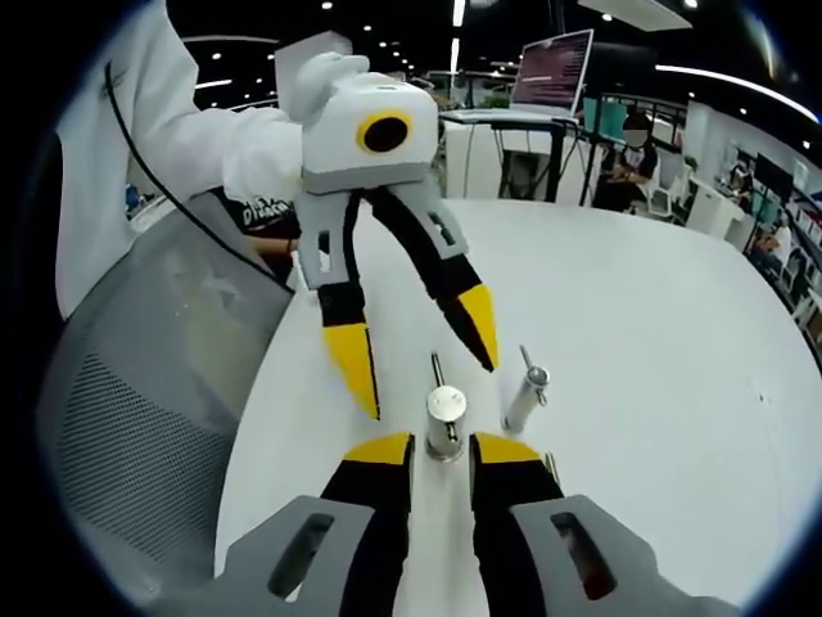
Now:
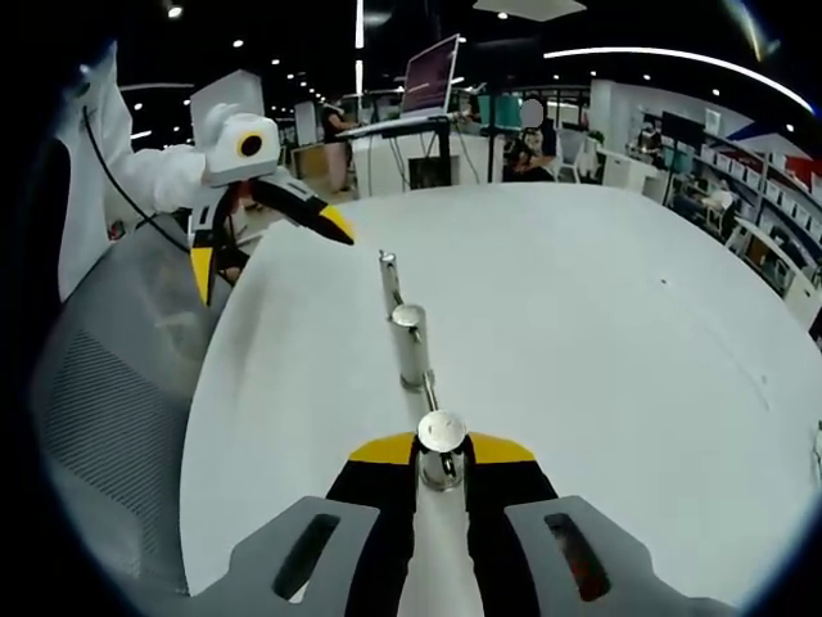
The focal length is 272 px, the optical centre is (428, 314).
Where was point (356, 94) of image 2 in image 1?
[450, 72]
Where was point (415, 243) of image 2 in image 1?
[534, 291]
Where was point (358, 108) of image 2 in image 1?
[451, 86]
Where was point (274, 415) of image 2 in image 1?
hidden
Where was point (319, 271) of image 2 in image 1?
[408, 307]
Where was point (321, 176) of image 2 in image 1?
hidden
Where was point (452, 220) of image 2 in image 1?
[575, 261]
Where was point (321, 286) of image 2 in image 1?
[411, 335]
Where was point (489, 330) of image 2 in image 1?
[608, 462]
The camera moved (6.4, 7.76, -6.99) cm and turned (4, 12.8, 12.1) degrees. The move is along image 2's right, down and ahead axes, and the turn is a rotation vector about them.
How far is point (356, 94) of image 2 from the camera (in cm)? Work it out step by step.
Same point in image 1: (450, 72)
Lens distortion: too large to triangulate
Estimated depth ≈ 378.1 cm
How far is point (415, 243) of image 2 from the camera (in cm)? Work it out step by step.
Same point in image 1: (534, 291)
Lens distortion: small
With the camera's turn undone = (534, 291) rotated by (-4, -12.8, -12.1) degrees = (464, 297)
Disparity in y = 297 - 243 = 54 px
Pixels from centre = 297 - 314 = -17 px
Depth = (focal length × move down - pixels from centre × move ahead) / disparity = (272 × 7.76 - (-17) × (-6.99)) / 54 = (2110.72 - 118.83) / 54 = 1991.89 / 54 = 36.9 cm
